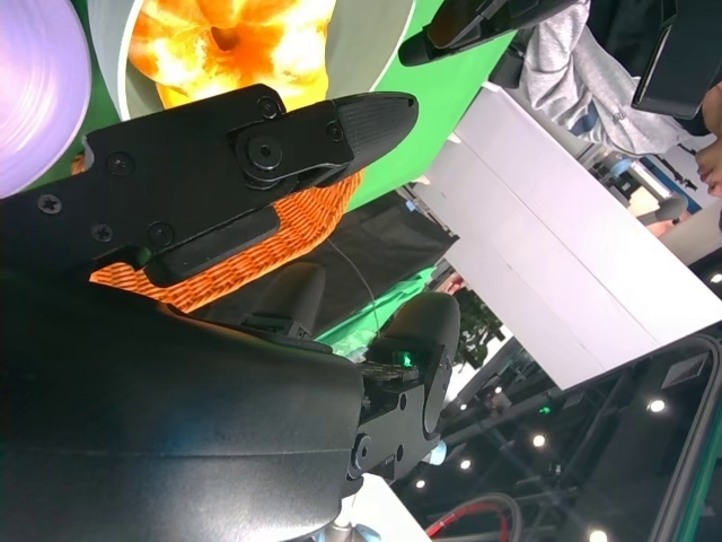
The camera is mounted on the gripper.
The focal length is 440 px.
Kindly provide the distance between the surface at (597, 280) and the surface at (503, 225).
A) 1.39 m
B) 0.64 m
B
Estimate the distance from the camera to the surface at (695, 379).
A) 4.12 m
B) 8.07 m
A
Depth estimate for the surface at (597, 280), please.
A) 3.85 m
B) 2.60 m
C) 5.71 m
B
Work out which of the surface at (503, 225) and the surface at (389, 27) is closer to the camera.
A) the surface at (503, 225)
B) the surface at (389, 27)
B
Guess how far the surface at (626, 244) is from the lens.
A) 4.83 m
B) 2.44 m
B
Need depth of the surface at (593, 89) from the camera.
A) 2.29 m
B) 0.95 m
C) 3.57 m
D) 1.47 m
B
How far are the surface at (593, 89) and the surface at (626, 244) from each other?
A) 2.76 m
B) 4.26 m
C) 1.79 m
C
If I'm looking through this camera, how far away is the surface at (683, 307)?
A) 5.35 m
B) 2.38 m
C) 3.57 m
D) 1.59 m
B
